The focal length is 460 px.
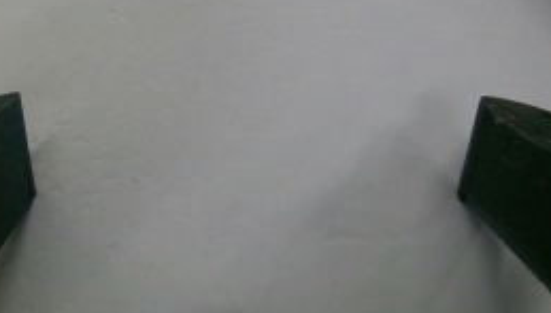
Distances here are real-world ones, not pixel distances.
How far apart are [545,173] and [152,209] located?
0.069m

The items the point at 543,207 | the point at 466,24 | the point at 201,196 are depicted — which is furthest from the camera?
the point at 466,24

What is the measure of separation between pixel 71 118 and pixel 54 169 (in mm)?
12

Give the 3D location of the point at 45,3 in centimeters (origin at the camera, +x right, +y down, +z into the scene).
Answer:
(-5.8, -3.8, 10.8)

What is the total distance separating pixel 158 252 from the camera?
0.299ft

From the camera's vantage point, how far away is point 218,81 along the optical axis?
10.6cm

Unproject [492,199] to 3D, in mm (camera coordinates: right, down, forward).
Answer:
(37, 7, 86)

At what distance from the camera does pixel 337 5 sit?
119 millimetres

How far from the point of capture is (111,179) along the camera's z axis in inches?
3.73

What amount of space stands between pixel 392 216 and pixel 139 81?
6.3 cm

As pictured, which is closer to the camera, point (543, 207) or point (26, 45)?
point (543, 207)

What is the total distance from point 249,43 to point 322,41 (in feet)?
0.059

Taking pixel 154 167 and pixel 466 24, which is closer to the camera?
pixel 154 167

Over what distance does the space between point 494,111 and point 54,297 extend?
0.087 m

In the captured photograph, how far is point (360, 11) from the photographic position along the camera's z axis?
0.392 feet

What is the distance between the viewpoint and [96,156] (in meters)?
0.096

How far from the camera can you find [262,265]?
0.307 feet

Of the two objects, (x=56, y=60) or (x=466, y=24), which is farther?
(x=466, y=24)

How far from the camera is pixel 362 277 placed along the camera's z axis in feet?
0.313

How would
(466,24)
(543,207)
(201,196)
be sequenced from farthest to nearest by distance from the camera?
(466,24) > (201,196) > (543,207)

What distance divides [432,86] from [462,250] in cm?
3.8

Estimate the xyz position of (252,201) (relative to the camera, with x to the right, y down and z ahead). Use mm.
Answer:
(-5, 9, 98)

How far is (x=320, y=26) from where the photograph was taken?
11.6 cm
